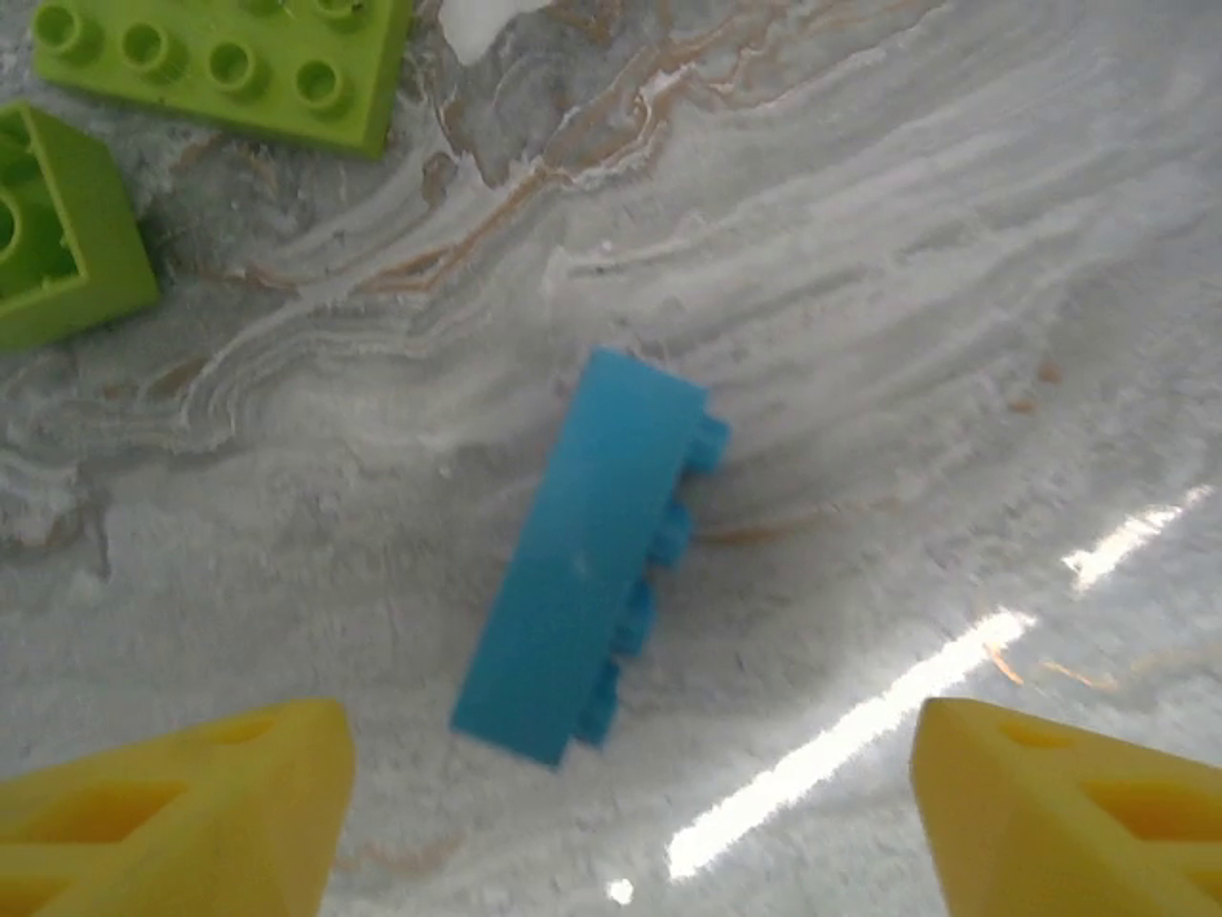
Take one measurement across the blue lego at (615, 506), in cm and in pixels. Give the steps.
True span ≈ 6.2 cm
Edges: (519, 753), (668, 372)
Span in the image = sqrt((668 - 519)^2 + (753 - 372)^2) = 409 px
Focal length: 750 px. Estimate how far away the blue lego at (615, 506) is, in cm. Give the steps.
Depth = focal length * true span / span in the image = 750 * 6.2 / 409 = 11.4 cm
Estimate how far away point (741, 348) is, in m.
0.142
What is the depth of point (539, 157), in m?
0.143
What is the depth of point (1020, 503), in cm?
14.1
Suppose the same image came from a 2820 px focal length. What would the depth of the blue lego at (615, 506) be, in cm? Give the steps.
Depth = focal length * true span / span in the image = 2820 * 6.2 / 409 = 42.7 cm
